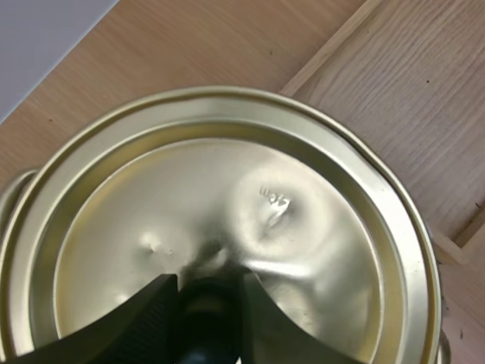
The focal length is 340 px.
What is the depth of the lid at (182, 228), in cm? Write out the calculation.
Actual size ≈ 16.6 cm
Endpoints: (17, 209), (433, 259)
Size in the image = √((433 - 17)² + (259 - 209)²) = 419 px
Depth = focal length × actual size / size in the image = 340 × 16.6 / 419 = 13.5 cm
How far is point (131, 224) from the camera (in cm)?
14.0
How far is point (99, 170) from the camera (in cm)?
13.7
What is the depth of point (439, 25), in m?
0.237
